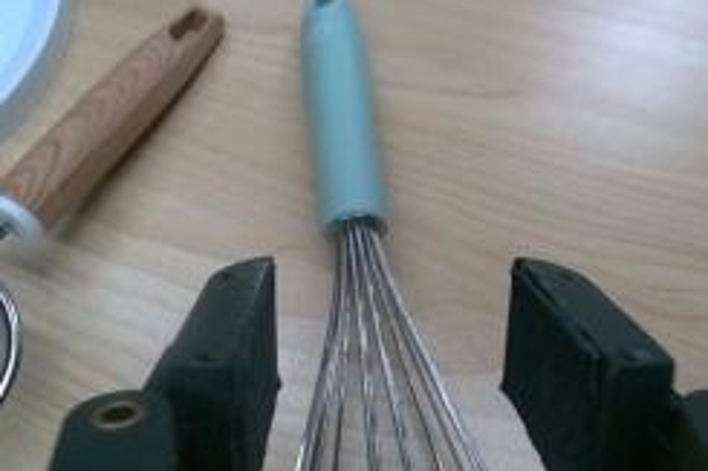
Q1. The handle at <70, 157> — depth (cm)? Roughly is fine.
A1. 20 centimetres

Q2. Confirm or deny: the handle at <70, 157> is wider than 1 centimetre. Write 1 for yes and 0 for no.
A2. 1

